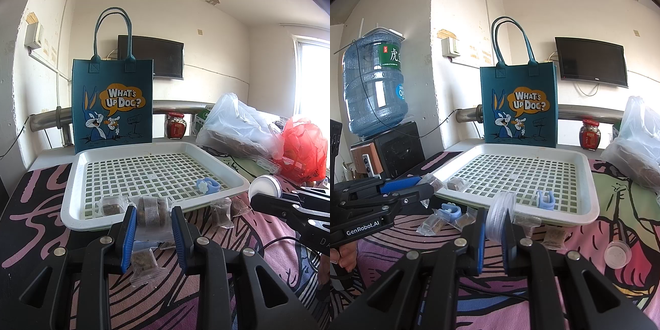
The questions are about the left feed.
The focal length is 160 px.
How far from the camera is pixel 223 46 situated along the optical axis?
164.3 centimetres

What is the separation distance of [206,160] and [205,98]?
1.793 m

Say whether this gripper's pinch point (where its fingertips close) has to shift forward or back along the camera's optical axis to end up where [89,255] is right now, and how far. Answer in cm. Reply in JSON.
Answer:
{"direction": "back", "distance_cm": 7.0}

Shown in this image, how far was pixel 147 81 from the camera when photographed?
43.5cm

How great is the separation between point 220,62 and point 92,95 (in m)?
2.089

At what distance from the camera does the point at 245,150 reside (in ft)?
1.461

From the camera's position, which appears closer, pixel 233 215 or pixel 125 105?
pixel 233 215

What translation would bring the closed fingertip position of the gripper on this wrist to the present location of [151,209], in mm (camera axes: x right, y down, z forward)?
(0, -3, -6)

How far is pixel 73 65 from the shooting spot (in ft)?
1.027

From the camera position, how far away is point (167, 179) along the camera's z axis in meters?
0.306

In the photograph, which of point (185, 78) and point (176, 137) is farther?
point (185, 78)

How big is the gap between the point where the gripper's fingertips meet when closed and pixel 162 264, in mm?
79

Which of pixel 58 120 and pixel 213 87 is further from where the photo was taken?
pixel 213 87

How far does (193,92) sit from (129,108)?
5.185 ft

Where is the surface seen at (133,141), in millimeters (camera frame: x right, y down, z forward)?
(-102, -77, 495)

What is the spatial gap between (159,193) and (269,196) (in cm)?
17.6

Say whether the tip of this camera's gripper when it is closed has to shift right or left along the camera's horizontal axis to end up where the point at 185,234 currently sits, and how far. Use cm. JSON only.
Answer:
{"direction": "right", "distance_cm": 2.3}

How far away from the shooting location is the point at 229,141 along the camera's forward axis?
1.530ft

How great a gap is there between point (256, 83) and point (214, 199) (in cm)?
264.1

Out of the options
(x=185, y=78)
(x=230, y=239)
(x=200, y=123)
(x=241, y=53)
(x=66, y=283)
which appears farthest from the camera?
(x=241, y=53)

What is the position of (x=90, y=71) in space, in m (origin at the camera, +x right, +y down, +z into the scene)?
(-0.209, -0.276, 0.358)

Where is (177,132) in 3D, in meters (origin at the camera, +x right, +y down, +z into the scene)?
(0.049, -0.126, 0.598)

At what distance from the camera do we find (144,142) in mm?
508

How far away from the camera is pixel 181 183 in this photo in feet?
0.964

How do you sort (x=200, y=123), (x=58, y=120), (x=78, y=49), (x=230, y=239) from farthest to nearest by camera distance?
(x=78, y=49) → (x=200, y=123) → (x=58, y=120) → (x=230, y=239)

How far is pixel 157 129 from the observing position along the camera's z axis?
1.553 meters

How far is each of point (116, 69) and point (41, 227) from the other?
0.453m
